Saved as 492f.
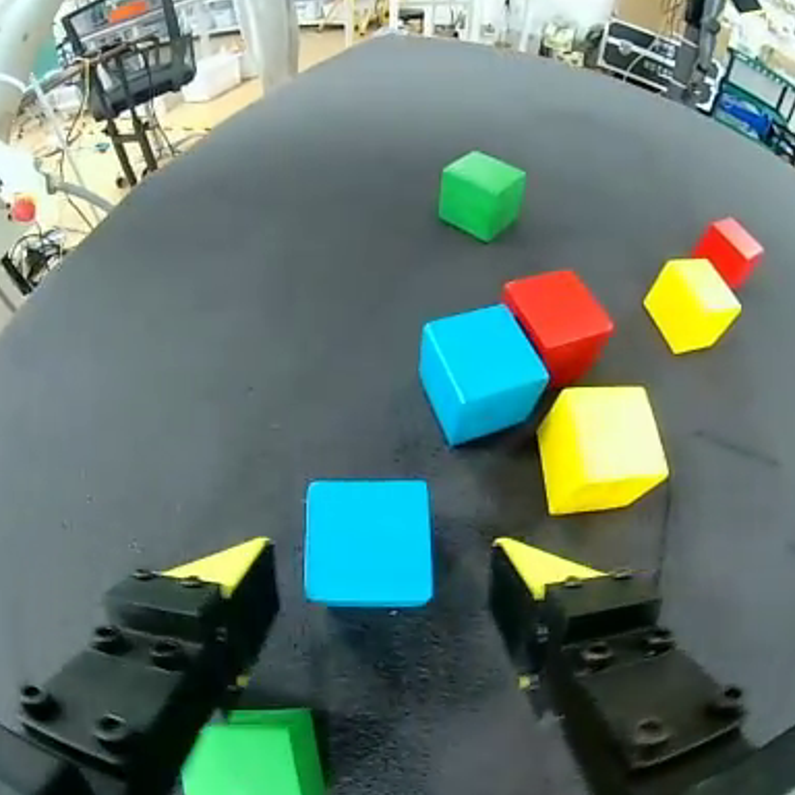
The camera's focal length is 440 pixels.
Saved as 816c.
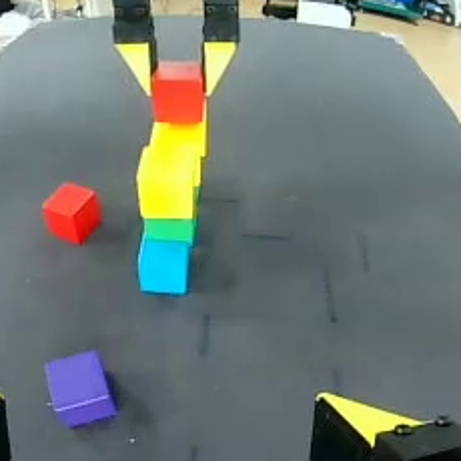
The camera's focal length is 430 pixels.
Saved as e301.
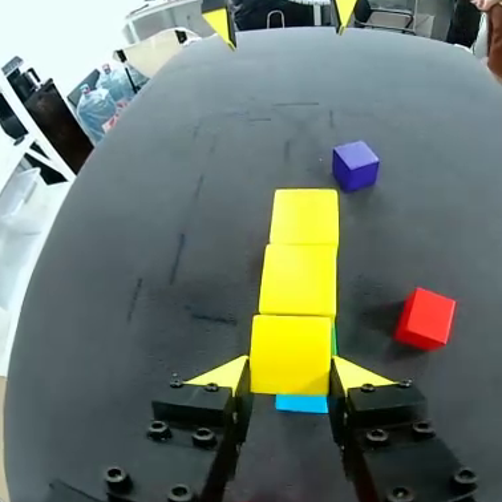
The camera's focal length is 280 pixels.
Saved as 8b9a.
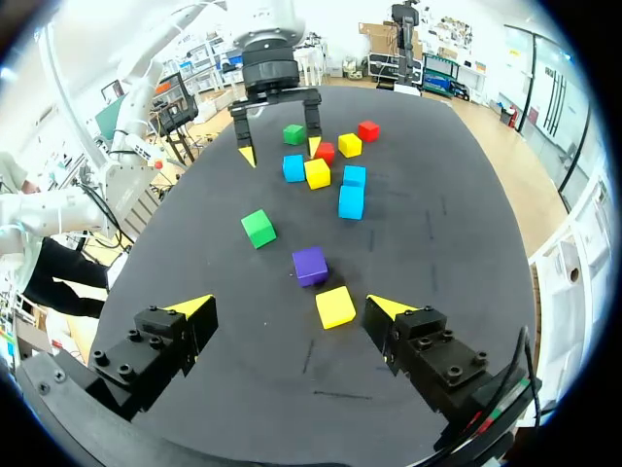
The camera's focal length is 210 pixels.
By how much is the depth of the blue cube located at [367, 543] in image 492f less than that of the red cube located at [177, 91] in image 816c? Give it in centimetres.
14.5 centimeters.

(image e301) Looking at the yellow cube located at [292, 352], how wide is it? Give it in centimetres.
About 3.1 centimeters.

